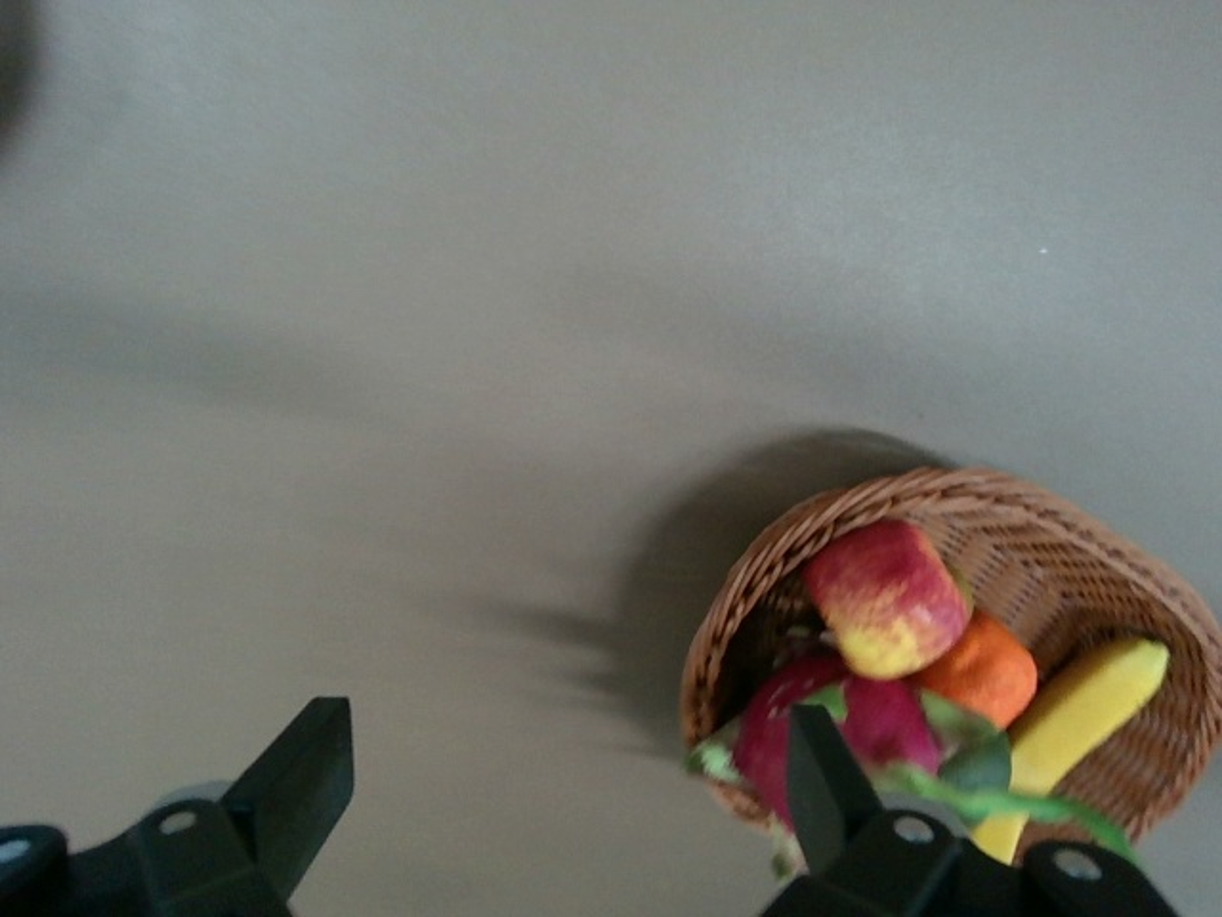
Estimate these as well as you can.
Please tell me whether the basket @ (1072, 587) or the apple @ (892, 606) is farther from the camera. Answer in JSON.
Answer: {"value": "basket"}
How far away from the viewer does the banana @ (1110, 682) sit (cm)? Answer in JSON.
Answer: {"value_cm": 41.6}
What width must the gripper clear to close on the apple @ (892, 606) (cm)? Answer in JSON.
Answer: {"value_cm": 5.9}
